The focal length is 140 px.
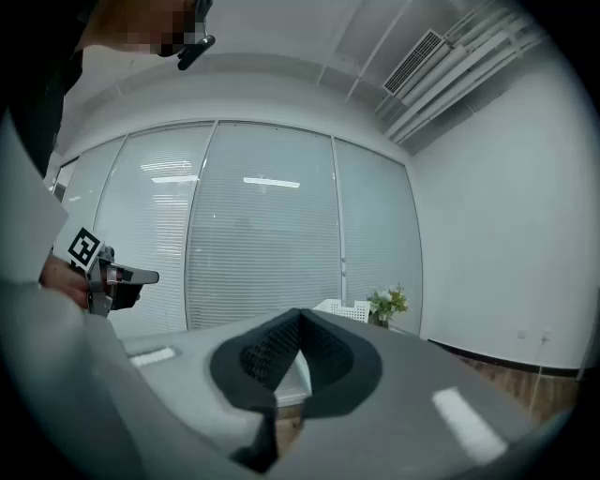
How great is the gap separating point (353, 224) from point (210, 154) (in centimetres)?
132.5

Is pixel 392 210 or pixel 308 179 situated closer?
pixel 308 179

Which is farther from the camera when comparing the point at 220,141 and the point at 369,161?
the point at 369,161

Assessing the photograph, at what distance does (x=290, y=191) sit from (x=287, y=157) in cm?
32.6

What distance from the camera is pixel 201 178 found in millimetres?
890

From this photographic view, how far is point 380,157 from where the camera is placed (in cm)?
144.8

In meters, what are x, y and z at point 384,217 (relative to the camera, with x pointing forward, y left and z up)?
(1.271, -0.828, 0.210)

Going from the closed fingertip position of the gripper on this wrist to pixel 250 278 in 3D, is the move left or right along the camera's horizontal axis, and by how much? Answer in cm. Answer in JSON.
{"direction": "left", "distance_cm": 32.0}

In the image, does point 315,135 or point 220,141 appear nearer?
point 220,141

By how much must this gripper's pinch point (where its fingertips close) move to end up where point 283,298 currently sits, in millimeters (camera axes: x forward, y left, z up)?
(802, 109, -347)

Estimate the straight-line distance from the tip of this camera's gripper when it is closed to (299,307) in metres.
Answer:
0.921

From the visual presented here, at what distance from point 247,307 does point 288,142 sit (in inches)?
54.22

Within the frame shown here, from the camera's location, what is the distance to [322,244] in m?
1.046

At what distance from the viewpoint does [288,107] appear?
119.9 centimetres

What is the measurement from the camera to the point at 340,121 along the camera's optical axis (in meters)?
1.365

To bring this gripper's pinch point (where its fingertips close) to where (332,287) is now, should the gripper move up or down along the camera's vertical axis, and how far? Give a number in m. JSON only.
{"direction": "down", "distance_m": 0.306}

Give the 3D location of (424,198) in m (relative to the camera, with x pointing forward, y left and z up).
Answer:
(1.500, -1.645, 0.547)

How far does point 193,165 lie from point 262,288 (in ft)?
3.571

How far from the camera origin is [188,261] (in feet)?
2.613

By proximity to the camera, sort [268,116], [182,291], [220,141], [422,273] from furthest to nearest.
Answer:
[422,273] > [268,116] > [220,141] > [182,291]

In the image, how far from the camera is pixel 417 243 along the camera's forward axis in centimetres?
137.3

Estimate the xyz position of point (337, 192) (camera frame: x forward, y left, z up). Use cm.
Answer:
(114.8, -31.5, 39.6)

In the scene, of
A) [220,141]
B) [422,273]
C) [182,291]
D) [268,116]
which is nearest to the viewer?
[182,291]

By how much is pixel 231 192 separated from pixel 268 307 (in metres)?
0.839

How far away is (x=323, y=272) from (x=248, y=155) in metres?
1.097

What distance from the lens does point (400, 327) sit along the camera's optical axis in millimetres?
1130

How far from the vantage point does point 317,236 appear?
3.434 feet
